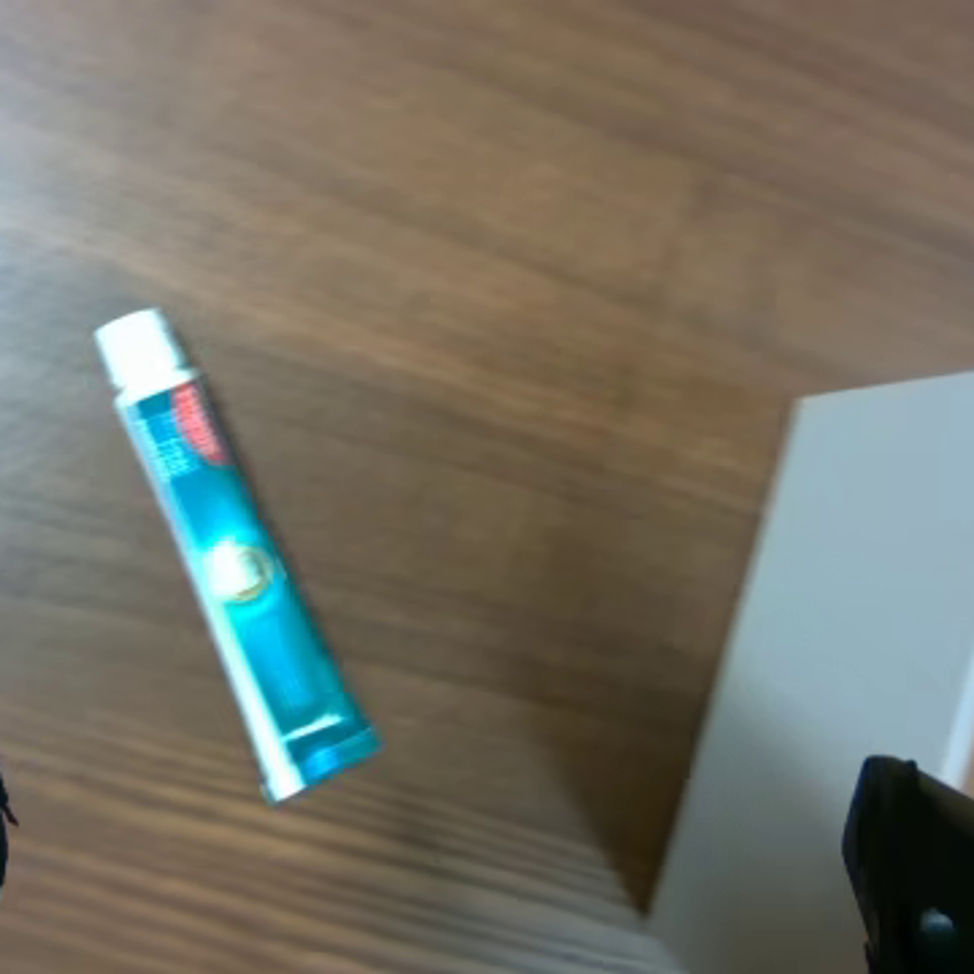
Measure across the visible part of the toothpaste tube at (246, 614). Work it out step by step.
Real size ≈ 14.4 cm
Opposite edges: (105, 325), (326, 777)
Size in pixels = sqrt((326 - 105)^2 + (777 - 325)^2) = 503 px
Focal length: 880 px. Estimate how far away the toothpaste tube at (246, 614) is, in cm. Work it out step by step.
Distance = focal length * real size / size in pixels = 880 * 14.4 / 503 = 25.2 cm
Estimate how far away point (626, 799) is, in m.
0.286
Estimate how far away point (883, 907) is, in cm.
8.8
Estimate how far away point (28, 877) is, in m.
0.249
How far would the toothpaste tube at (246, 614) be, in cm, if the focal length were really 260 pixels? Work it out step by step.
Distance = focal length * real size / size in pixels = 260 * 14.4 / 503 = 7.4 cm
